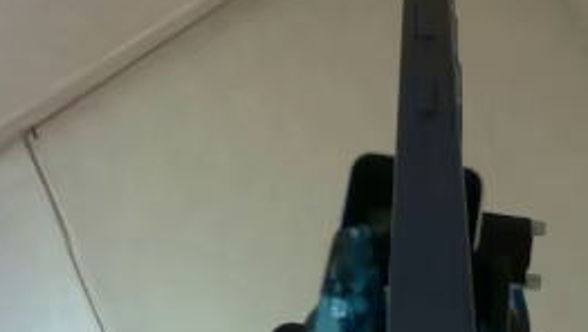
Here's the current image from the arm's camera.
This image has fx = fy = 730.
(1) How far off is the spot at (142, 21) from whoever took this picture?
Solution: 0.838m.
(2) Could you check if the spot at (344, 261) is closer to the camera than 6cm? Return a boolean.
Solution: False
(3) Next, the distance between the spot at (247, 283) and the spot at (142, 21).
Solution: 0.305m.
